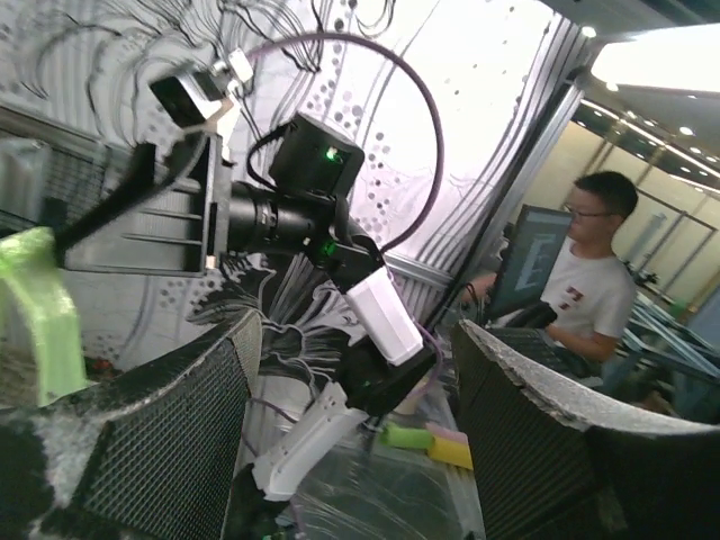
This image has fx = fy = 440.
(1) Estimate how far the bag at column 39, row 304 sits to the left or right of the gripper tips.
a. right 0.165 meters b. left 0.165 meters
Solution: b. left 0.165 meters
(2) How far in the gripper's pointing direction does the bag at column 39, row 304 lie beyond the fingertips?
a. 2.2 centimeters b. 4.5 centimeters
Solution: b. 4.5 centimeters
